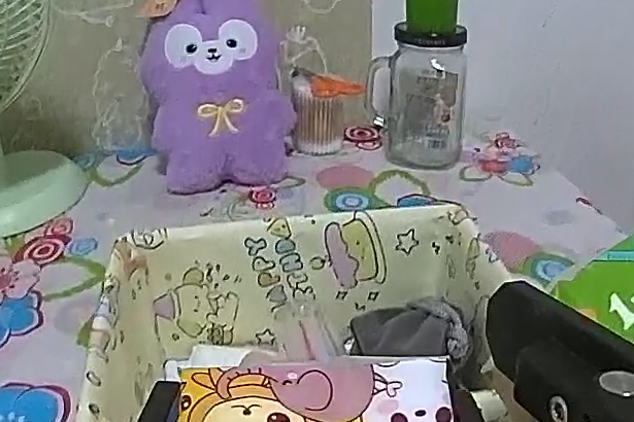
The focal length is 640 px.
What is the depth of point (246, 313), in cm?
35.8
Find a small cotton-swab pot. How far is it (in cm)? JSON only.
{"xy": [321, 121], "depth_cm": 65.3}
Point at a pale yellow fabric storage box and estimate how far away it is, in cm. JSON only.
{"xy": [200, 276], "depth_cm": 34.5}
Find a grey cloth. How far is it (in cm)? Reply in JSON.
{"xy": [410, 331], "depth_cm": 29.5}
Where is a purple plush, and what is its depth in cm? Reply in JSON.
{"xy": [210, 92], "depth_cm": 57.6}
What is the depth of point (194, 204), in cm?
57.7
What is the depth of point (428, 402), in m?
0.103
